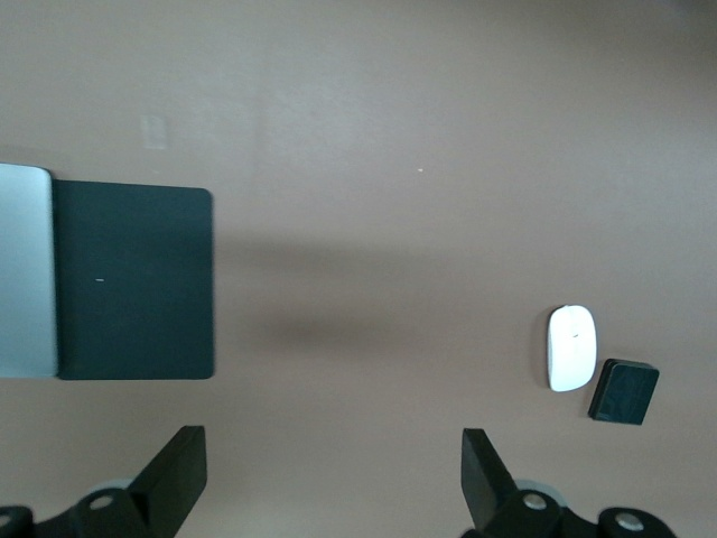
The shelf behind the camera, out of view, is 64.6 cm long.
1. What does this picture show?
A view from above of a plain surface holding a white computer mouse, a small dark block, and a dark mat beside a silver flat object, with black gripper fingers at the bottom edge.
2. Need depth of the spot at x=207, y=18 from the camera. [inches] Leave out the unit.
15.9
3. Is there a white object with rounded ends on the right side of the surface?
Yes, there is.
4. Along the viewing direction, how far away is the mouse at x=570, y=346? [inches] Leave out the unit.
20.5
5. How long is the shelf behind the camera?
The shelf is 64.6 cm long.
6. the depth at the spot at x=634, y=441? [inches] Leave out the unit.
23.4
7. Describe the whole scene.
A mostly bare, beige-grey surface is seen from above, with a dark rounded mat and a silver flat object at the left edge. A white computer mouse and a small dark block sit close together on the right. Two black gripper fingers reach in from the bottom.
